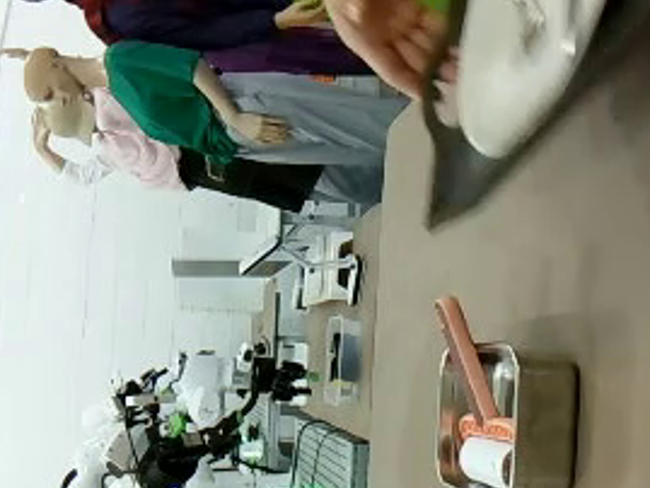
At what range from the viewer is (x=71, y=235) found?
14.147ft

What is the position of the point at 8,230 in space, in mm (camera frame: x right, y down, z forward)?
(-1606, -80, 4244)

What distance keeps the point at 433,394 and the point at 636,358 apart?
44.4cm

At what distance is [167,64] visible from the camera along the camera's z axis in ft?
7.554

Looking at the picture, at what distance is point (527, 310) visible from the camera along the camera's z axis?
75.6cm

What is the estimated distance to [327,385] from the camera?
2.564m

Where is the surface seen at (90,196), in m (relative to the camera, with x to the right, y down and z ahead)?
(-1.196, -0.246, 4.351)

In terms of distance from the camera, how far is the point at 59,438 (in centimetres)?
419.4

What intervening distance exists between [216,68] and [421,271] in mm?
1446

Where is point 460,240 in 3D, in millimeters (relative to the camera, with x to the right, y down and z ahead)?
(148, -4, 953)

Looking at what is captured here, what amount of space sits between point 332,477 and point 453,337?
176.5 centimetres

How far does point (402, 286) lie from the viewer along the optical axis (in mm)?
1158

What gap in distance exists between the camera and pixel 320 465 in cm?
255.3

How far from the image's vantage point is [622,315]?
58.7cm

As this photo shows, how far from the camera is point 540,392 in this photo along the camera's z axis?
0.622 meters

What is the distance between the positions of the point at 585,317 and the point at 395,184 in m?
0.630
